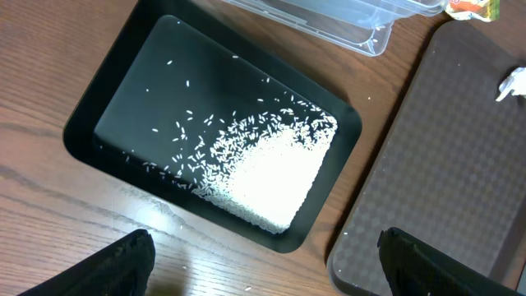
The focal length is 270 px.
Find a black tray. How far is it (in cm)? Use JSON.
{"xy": [209, 33], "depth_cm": 30.6}
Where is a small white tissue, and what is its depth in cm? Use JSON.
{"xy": [512, 85], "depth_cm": 39.0}
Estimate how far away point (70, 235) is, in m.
0.290
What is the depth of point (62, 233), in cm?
28.8
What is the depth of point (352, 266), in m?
0.366
